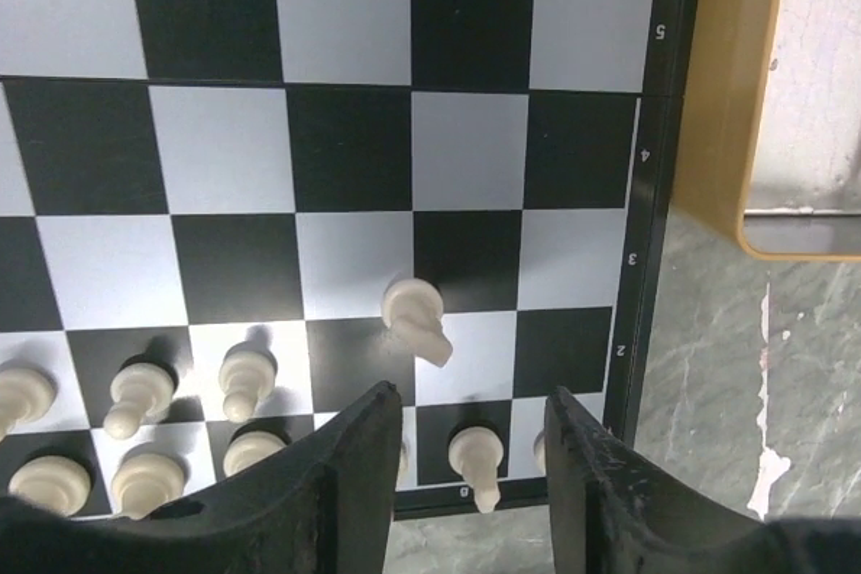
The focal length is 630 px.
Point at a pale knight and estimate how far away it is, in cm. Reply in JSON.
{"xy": [416, 320], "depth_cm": 17.3}
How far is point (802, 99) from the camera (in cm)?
20.0
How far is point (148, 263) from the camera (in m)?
0.165
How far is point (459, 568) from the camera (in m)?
0.253
